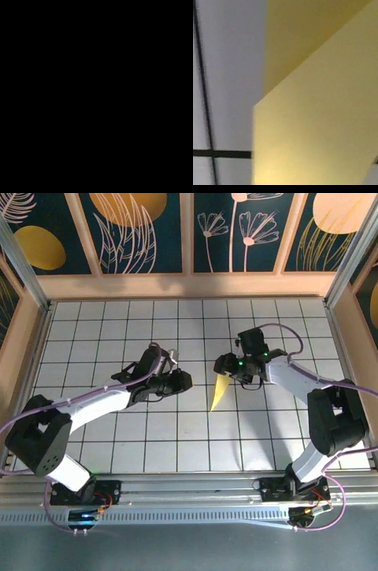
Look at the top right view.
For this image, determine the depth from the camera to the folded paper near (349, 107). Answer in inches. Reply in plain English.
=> The folded paper near (349, 107) sits about 6.1 inches away.
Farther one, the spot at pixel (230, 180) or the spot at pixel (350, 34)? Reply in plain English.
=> The more distant is the spot at pixel (230, 180).
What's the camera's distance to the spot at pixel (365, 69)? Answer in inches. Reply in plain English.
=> Close to 5.9 inches.
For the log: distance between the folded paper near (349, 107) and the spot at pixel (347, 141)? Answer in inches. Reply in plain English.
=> Roughly 0.6 inches in a straight line.
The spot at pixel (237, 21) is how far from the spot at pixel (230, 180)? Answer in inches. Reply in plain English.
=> Roughly 3.1 inches in a straight line.
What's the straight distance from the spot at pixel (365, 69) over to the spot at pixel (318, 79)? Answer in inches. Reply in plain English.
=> Estimated: 0.8 inches.
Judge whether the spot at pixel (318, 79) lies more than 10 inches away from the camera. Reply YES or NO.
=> NO
